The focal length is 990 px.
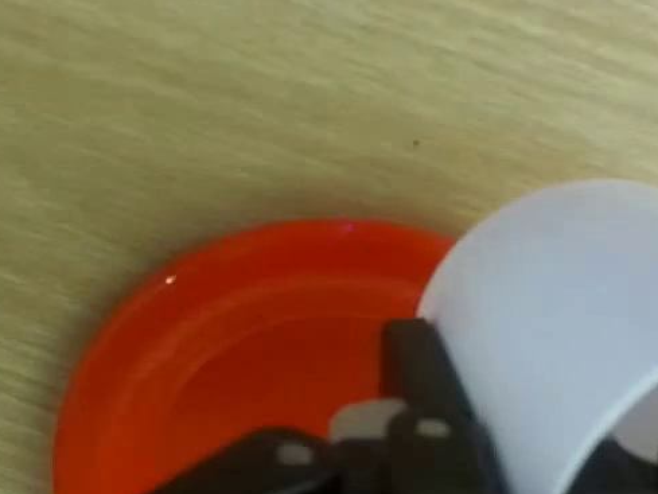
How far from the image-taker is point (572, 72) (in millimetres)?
218

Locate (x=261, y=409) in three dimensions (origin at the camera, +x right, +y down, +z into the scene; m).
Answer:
(-0.016, 0.039, 0.235)

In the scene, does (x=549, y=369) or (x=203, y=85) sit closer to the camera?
(x=549, y=369)

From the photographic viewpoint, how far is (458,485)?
109 mm

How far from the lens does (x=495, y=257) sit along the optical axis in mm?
161

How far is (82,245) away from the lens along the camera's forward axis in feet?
0.739

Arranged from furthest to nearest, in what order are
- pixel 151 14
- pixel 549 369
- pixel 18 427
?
pixel 18 427 → pixel 151 14 → pixel 549 369

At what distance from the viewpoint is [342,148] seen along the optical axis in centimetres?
22.1

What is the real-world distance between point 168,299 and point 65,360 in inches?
1.26

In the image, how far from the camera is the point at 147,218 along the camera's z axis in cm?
22.4

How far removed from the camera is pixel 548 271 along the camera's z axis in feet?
0.483

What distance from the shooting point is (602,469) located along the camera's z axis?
120mm

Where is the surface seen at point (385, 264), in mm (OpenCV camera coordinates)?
(13, 4, 224)

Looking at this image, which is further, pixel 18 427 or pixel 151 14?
pixel 18 427

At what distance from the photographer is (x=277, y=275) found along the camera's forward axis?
223 millimetres

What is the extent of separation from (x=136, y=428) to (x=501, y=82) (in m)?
0.116

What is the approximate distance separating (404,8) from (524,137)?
39 millimetres

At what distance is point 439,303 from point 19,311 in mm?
110

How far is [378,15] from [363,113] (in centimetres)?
2.1

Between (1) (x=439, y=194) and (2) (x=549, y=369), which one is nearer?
(2) (x=549, y=369)

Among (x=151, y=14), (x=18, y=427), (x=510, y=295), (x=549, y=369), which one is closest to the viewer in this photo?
(x=549, y=369)

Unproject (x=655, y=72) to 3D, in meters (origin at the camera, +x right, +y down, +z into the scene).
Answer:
(0.070, -0.038, 0.219)
